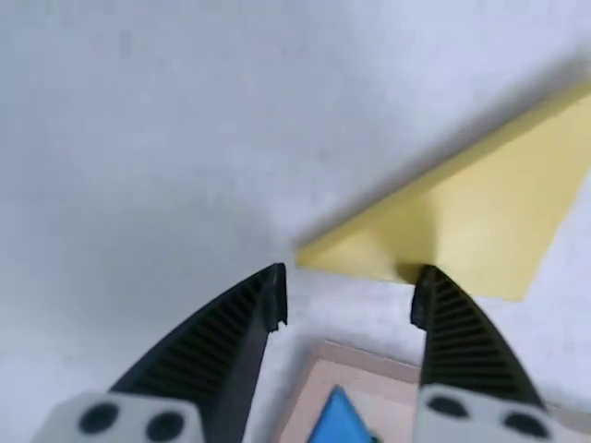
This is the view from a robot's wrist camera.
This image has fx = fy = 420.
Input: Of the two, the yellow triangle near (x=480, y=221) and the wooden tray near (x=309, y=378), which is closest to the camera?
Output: yellow triangle
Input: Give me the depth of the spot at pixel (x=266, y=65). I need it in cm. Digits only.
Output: 13.2
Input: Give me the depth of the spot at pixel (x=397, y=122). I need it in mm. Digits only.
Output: 135
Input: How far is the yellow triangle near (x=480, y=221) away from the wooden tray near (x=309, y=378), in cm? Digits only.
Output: 8.8
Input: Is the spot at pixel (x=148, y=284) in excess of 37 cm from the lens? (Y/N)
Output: N
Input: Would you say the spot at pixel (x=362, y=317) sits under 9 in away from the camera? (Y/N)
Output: Y
